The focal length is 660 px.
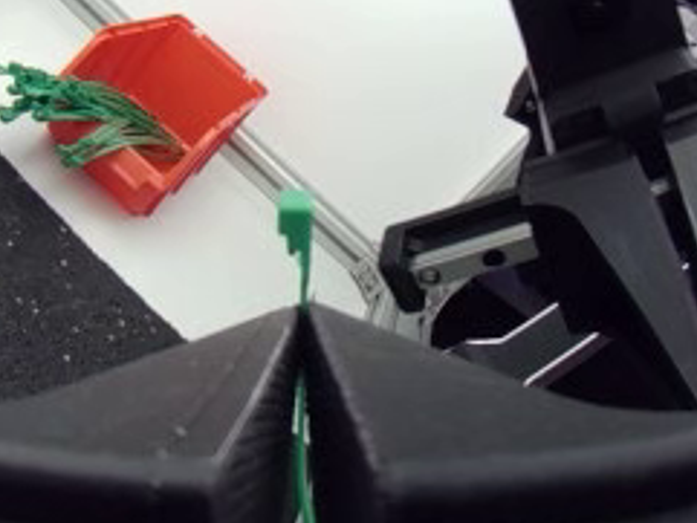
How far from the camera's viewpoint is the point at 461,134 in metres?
0.82

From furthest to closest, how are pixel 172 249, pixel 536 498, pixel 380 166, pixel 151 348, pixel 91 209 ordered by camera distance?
pixel 380 166 > pixel 172 249 > pixel 91 209 > pixel 151 348 > pixel 536 498

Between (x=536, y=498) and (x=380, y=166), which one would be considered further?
(x=380, y=166)

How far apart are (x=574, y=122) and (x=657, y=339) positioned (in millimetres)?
71

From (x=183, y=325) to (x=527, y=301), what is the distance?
1.10m

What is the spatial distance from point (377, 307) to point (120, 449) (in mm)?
755

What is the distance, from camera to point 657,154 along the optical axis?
0.527 feet

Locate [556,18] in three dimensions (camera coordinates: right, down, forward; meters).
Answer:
(0.056, -0.062, 0.158)

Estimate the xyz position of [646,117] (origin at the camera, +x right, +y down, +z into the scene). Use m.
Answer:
(0.079, -0.035, 0.156)

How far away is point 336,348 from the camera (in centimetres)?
8.3

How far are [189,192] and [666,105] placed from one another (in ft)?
2.00

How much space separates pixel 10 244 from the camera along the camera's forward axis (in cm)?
44.1

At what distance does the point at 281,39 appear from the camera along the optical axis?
805 mm

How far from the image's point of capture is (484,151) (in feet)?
2.69

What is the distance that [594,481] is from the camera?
4.1cm

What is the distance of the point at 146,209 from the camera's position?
59.3 cm

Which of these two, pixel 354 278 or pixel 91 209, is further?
pixel 354 278
